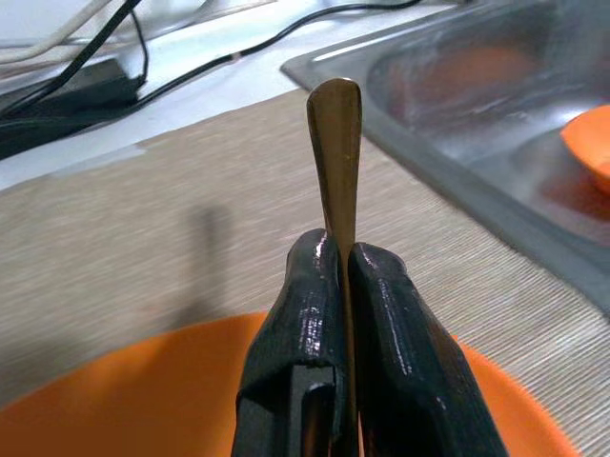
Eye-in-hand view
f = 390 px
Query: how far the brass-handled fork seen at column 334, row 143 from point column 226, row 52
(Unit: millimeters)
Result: My estimate is 347 millimeters.
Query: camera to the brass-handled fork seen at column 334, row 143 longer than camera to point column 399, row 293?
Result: Yes.
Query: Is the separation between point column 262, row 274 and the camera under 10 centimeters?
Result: No.
